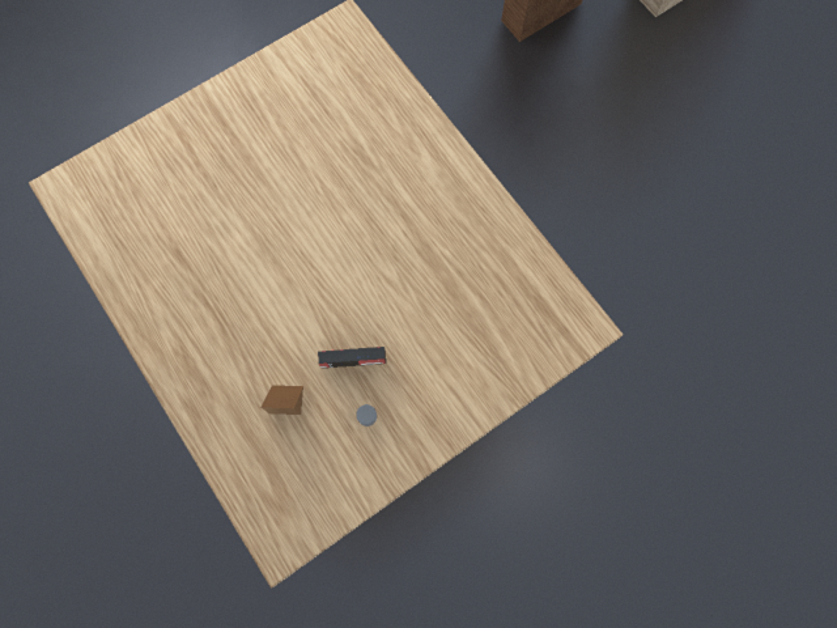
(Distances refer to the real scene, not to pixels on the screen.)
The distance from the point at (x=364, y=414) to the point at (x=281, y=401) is 12.4 centimeters.
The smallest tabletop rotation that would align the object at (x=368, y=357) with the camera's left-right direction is 4°.
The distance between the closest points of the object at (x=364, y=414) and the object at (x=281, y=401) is 8.6 centimeters.
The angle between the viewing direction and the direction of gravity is 16°.
